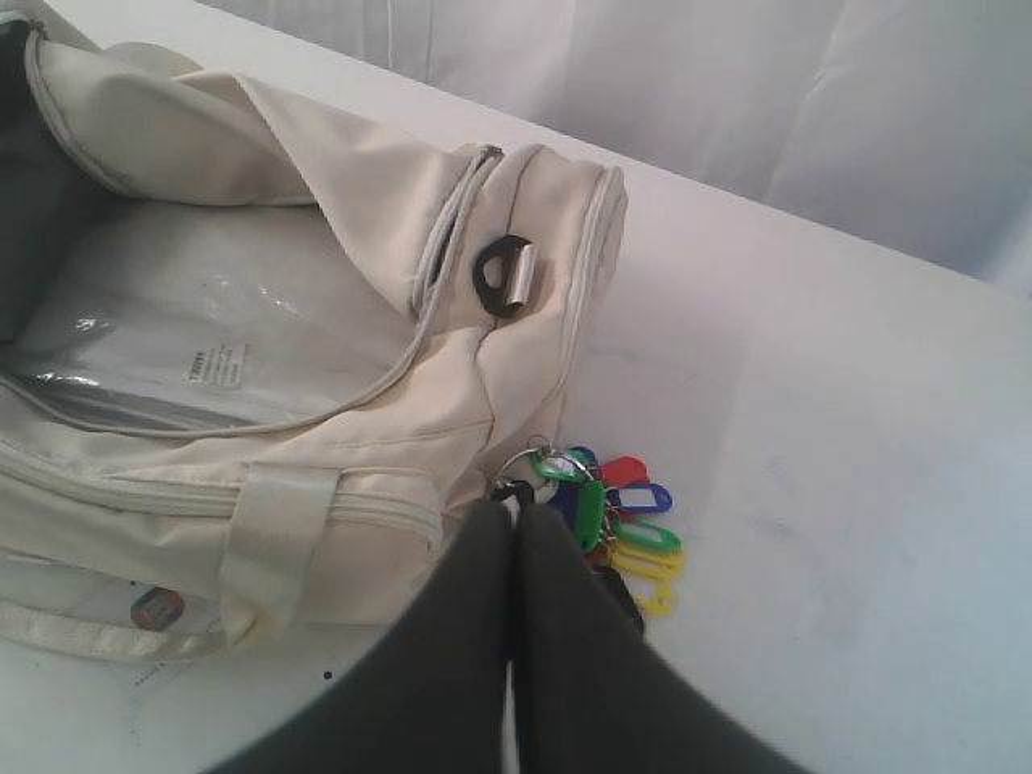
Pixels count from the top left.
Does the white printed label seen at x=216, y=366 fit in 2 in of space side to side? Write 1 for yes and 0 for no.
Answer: 1
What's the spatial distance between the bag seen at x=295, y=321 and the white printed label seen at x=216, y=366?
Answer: 2.3 in.
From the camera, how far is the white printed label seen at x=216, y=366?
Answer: 18.4 in.
